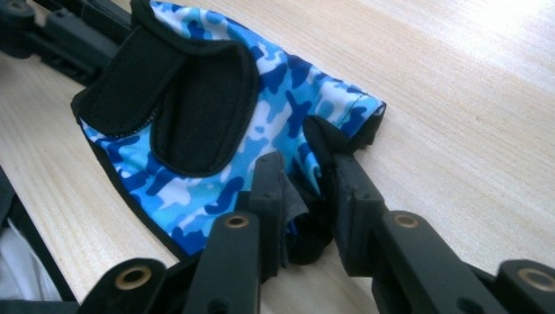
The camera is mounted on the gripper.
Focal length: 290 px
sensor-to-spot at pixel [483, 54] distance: 12.8cm
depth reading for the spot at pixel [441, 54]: 13.2cm
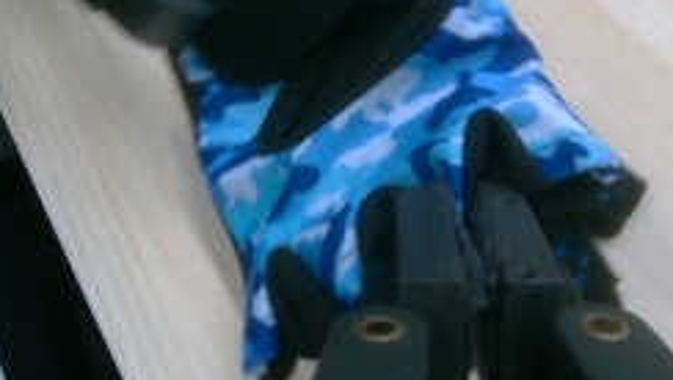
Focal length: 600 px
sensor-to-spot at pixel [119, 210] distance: 18.4cm
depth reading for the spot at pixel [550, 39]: 19.7cm
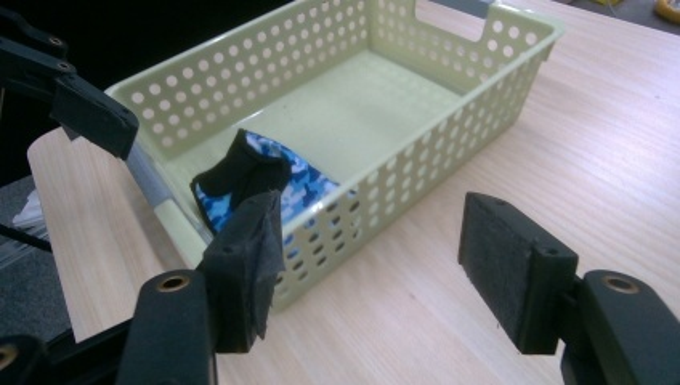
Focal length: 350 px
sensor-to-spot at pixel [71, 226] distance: 29.9cm
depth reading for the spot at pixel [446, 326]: 20.8cm
